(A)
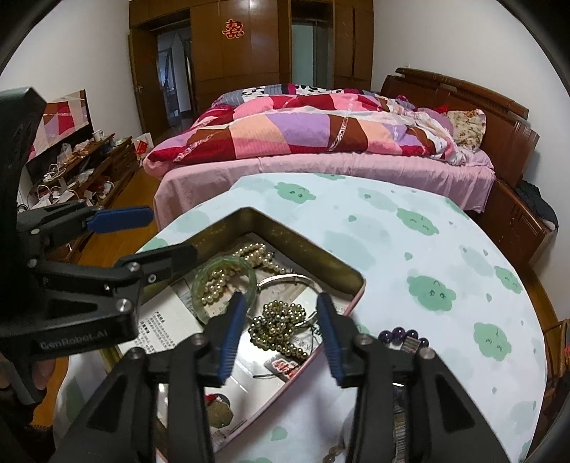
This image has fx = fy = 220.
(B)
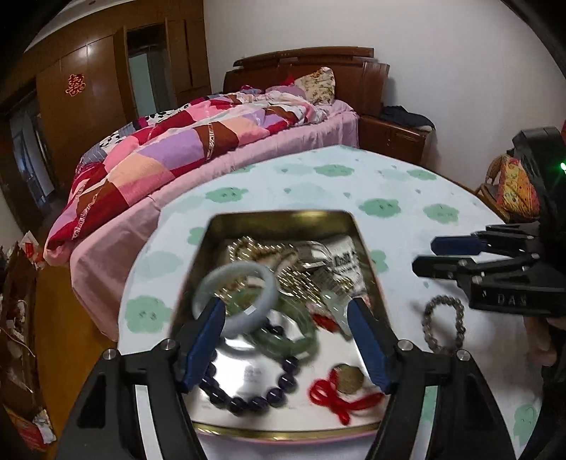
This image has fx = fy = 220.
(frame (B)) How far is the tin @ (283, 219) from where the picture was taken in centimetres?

roughly 22.9 centimeters

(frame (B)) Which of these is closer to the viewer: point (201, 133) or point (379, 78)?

point (201, 133)

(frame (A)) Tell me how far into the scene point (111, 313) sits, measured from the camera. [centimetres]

roughly 6.3 centimeters

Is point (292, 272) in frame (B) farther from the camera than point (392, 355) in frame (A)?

yes

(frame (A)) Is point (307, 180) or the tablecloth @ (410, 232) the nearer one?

the tablecloth @ (410, 232)

